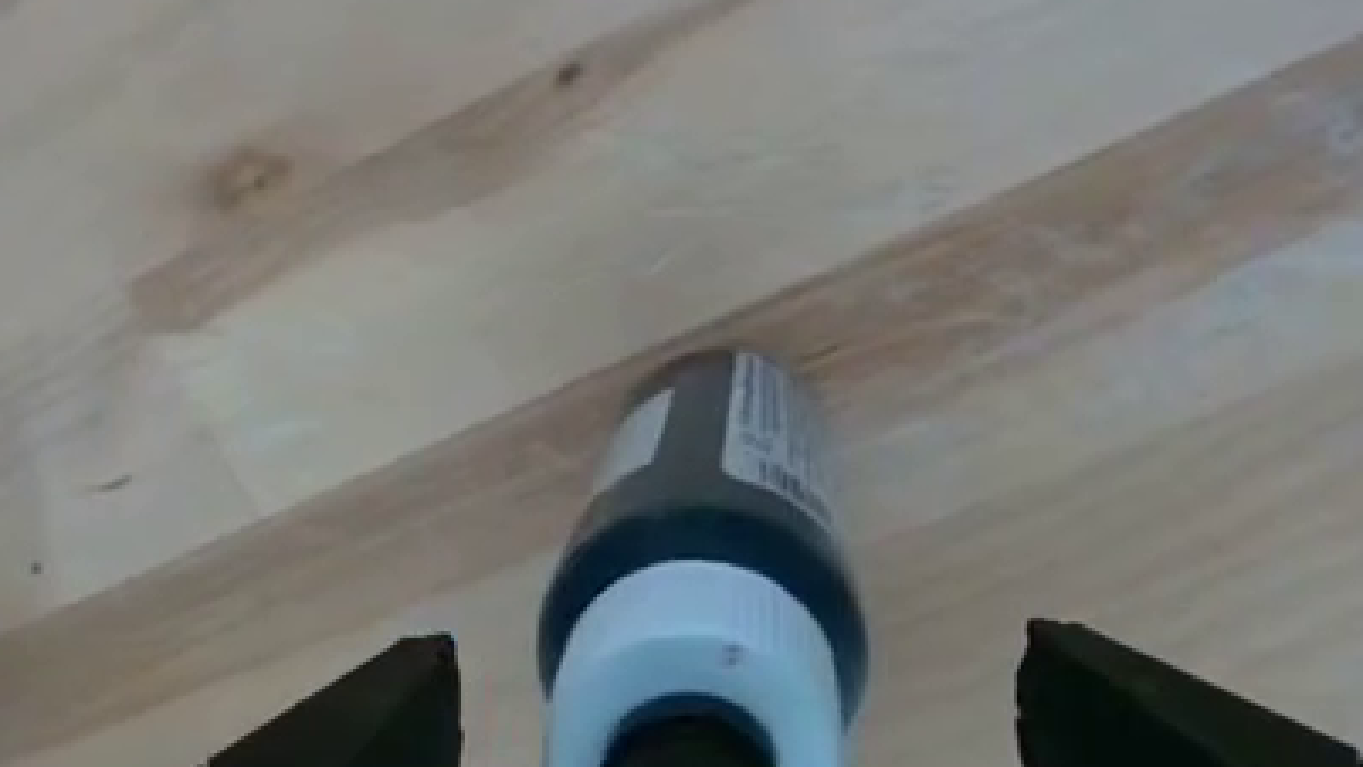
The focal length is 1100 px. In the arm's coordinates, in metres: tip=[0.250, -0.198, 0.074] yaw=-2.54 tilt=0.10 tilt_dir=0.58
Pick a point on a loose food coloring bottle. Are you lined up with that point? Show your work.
Loose food coloring bottle: at (696, 656)
Spot straight below the gripper: (731, 655)
Error right in the picture ≈ -0.003 m
Error up in the picture ≈ 0.002 m
Picture right, in the arm's axes = (cos(yaw), sin(yaw)) = (cos(-2.54), sin(-2.54)) = (-0.824, -0.566)
Picture up, in the arm's axes = (-sin(yaw), cos(yaw)) = (0.566, -0.824)
Move = error right * picture right + error up * picture up = -0.003 * (-0.824, -0.566) + 0.002 * (0.566, -0.824) = (0.004, 0.000) m
New position = tip + move = (0.250, -0.198) + (0.004, 0.000) = (0.254, -0.198) m
Distance to move = sqrt(0.004^2 + 0.000^2) = 0.004 m
Lined up (within 0.02 m)? 0.004 < 0.02, so yes
